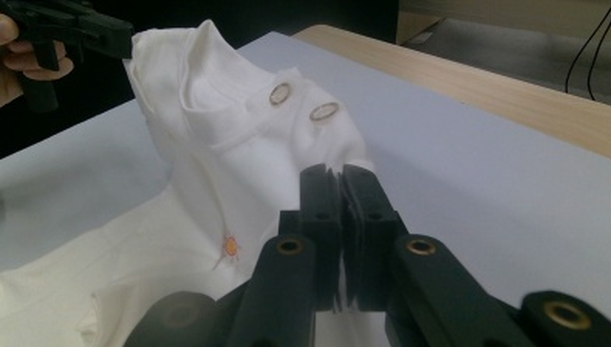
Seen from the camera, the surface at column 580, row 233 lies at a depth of 22.5cm.
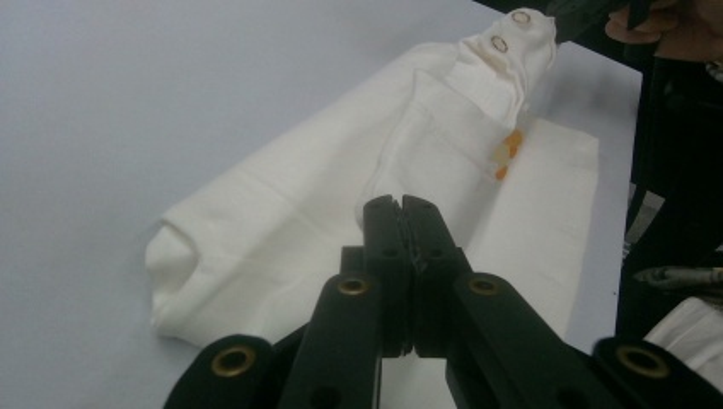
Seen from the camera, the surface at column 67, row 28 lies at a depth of 25.7cm.
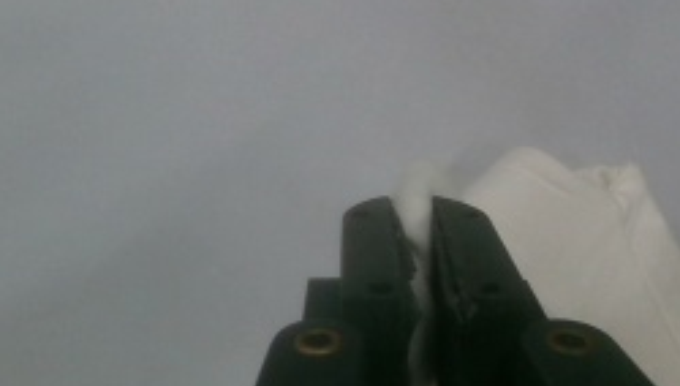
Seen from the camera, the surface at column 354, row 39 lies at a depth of 22.7cm.
